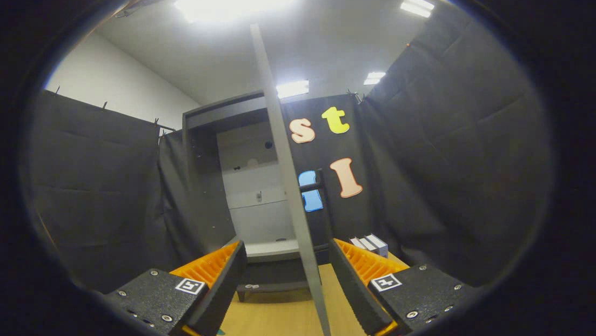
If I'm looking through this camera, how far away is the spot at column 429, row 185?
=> 79.6 cm
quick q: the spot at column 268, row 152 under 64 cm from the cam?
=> no
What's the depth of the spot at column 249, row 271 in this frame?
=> 66.1 cm
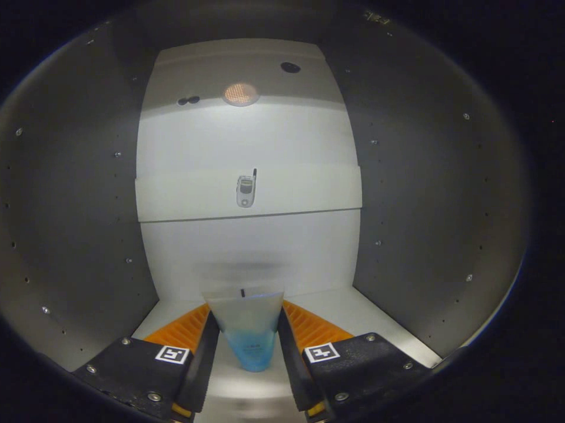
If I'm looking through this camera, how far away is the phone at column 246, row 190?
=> 26.5 cm
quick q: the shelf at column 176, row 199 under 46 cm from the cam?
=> yes
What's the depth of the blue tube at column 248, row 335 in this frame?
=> 10.7 cm
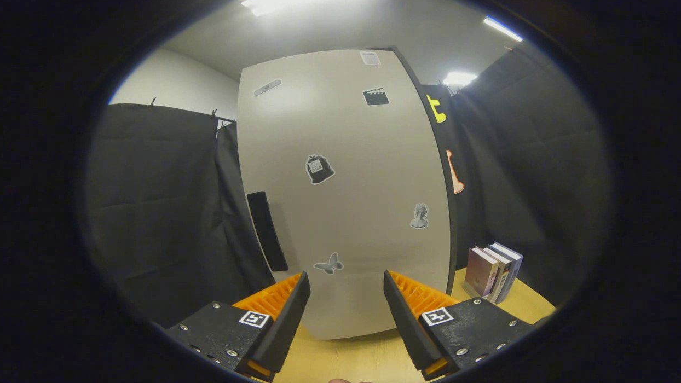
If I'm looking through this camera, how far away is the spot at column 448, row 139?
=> 95.5 cm
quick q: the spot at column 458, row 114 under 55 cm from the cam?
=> no
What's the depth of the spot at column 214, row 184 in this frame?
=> 91.3 cm
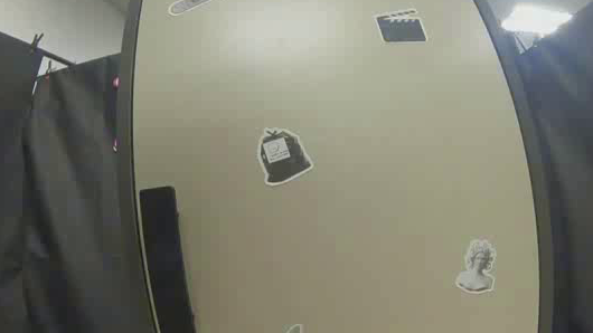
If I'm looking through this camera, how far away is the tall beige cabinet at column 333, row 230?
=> 25.4 cm
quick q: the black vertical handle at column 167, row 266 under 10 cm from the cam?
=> no
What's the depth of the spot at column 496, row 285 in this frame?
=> 23.3 cm
